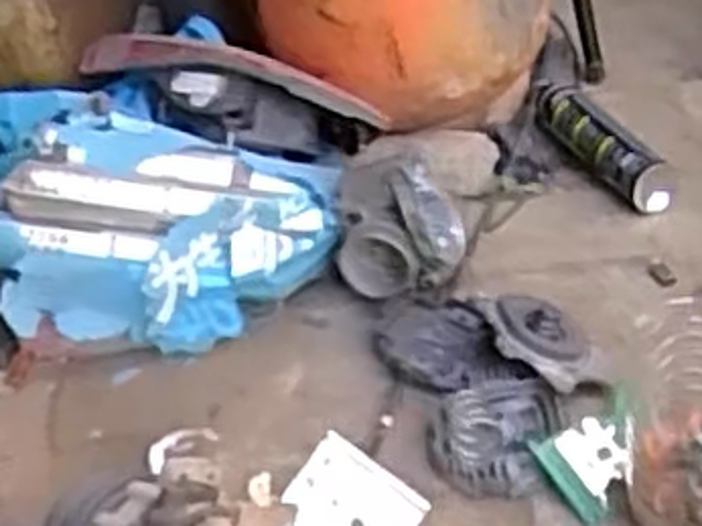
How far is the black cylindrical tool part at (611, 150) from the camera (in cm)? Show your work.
Edges: (537, 90), (669, 208)
Physical size ≈ 17.7 cm
Size in the image = √((669 − 537)² + (208 − 90)²) = 177 px
Focal length ≈ 1260 px
Depth = focal length × physical size / size in the image = 1260 × 17.7 / 177 = 126.0 cm
